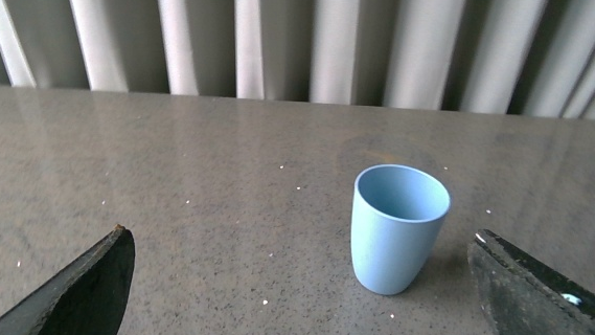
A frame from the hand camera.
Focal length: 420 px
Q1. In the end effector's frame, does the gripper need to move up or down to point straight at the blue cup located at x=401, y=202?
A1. Down

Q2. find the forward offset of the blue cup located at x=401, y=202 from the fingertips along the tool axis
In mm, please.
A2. About 238 millimetres

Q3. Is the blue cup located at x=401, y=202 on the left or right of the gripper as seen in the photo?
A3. Right

